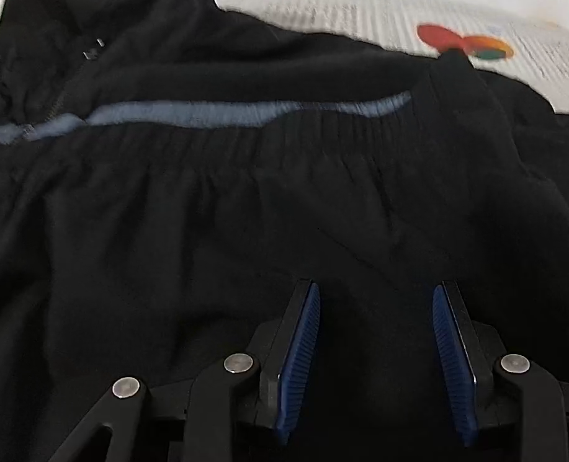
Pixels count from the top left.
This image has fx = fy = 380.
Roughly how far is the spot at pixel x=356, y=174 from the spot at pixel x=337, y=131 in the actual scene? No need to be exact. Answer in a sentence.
They're about 0.02 m apart.
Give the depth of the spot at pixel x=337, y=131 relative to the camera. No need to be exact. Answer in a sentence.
It's about 0.16 m away.
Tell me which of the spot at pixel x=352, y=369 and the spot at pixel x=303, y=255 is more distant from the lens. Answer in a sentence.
It's the spot at pixel x=303, y=255.
